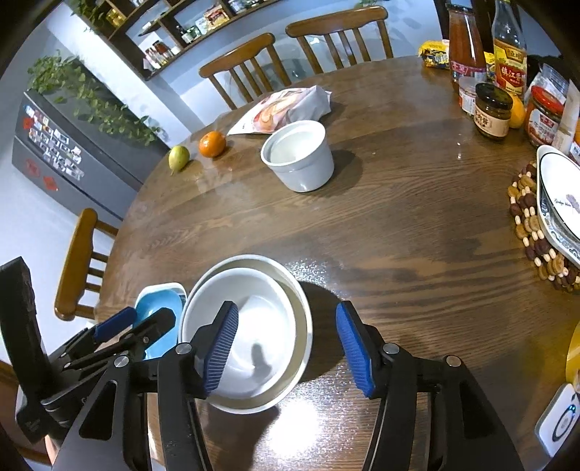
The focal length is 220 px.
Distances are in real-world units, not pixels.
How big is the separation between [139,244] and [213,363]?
491 millimetres

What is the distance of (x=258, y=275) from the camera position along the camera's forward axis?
18.8cm

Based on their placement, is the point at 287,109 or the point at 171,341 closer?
the point at 171,341

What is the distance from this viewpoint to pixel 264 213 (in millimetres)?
298

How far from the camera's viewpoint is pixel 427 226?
19.5cm

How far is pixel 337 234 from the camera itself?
0.237 m

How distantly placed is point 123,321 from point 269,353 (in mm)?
158

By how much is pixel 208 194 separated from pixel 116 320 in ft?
0.906

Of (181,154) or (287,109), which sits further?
(181,154)

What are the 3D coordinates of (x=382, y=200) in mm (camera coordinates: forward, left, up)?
(230, -105, 53)

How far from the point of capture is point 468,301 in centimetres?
14.7

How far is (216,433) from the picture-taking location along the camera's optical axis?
184 millimetres

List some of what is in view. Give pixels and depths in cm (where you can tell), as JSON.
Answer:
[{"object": "beaded trivet", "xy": [526, 217]}, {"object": "blue dish", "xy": [161, 297], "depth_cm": 28.5}, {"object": "patterned plate", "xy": [558, 203]}, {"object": "wider bowl", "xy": [303, 301], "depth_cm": 15.9}]

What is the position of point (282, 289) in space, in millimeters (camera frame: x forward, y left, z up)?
(175, 4, -33)

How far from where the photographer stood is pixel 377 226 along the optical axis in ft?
0.720

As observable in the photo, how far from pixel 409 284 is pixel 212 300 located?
0.189m

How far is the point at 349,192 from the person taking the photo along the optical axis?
0.253 meters

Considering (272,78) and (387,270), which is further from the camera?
(272,78)
